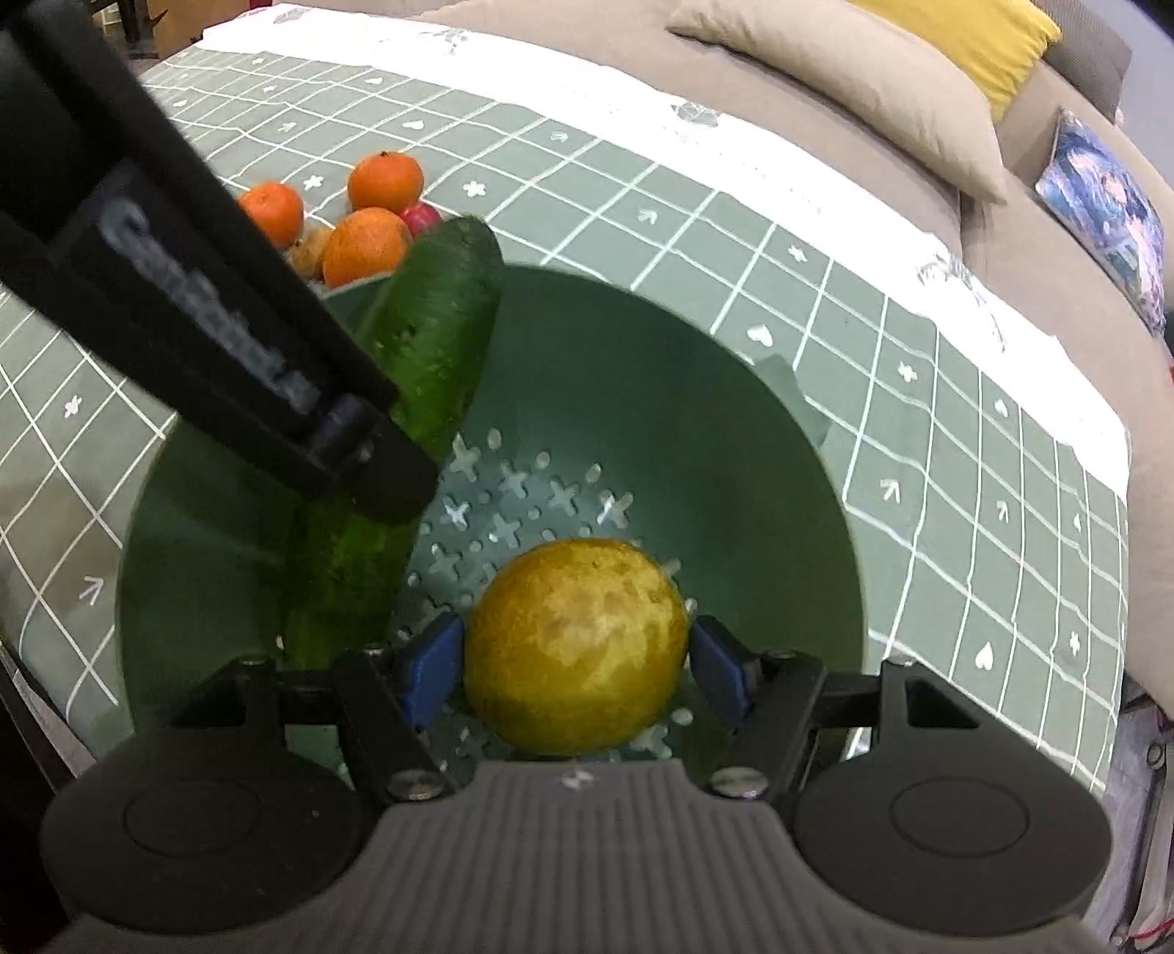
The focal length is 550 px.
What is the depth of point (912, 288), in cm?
34.4
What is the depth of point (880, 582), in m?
0.229
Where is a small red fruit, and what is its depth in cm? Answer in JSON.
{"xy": [422, 216], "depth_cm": 24.4}
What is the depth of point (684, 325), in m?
0.162
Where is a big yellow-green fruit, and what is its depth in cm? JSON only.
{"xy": [577, 637], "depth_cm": 12.1}
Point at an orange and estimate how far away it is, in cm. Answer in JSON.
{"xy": [275, 210], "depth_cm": 22.7}
